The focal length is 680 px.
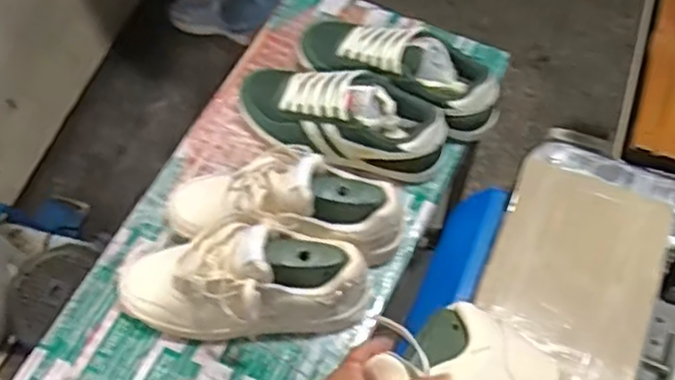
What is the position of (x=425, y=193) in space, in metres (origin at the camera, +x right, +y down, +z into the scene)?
(0.103, 0.004, 0.805)

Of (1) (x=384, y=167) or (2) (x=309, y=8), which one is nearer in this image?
(1) (x=384, y=167)

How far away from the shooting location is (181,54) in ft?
5.782

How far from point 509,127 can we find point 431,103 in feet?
2.943

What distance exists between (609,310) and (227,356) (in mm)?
390

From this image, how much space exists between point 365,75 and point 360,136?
69mm

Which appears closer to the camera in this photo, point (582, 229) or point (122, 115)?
point (582, 229)

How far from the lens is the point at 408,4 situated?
180.4cm

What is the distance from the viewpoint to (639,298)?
66.0 cm

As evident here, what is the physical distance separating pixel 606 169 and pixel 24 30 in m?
1.168

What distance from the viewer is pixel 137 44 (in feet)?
5.729

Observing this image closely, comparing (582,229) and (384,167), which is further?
(384,167)

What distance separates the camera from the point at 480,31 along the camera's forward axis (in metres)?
1.762

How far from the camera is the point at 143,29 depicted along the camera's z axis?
174.6 centimetres

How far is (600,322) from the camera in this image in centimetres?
65.5

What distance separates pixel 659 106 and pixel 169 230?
650 mm

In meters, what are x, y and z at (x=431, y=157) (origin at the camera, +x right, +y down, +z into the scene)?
(0.108, -0.037, 0.785)

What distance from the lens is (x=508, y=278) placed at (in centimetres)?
68.1

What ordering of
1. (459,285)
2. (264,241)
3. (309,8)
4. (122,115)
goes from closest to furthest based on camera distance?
1. (264,241)
2. (459,285)
3. (309,8)
4. (122,115)

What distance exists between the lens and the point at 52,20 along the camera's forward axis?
4.765 ft

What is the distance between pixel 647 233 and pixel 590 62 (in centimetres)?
121.3

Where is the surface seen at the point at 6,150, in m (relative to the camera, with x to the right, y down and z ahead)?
(-0.703, -0.084, 1.455)

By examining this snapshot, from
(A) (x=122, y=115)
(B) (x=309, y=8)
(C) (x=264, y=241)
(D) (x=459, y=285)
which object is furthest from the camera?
(A) (x=122, y=115)
